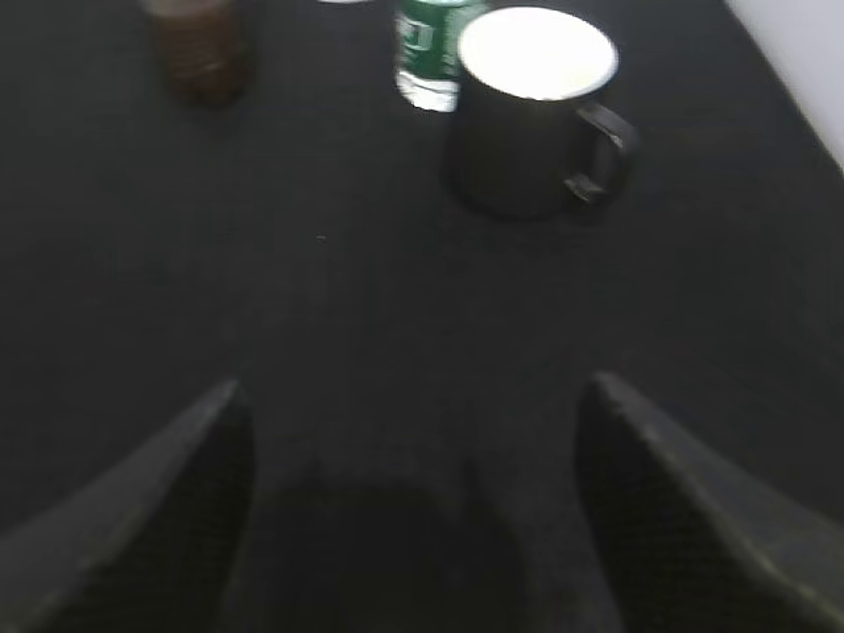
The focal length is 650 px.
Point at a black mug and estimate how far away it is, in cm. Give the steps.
Position in the image: (528, 111)
Edge pixels: (452, 113), (616, 113)
Size in pixels = 616 - 452 = 164 px
True size ≈ 7.0 cm
Distance = focal length · true size / size in pixels = 650 · 7.0 / 164 = 27.7 cm
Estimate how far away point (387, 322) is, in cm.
27.6
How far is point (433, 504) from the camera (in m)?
0.23
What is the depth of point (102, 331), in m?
0.27
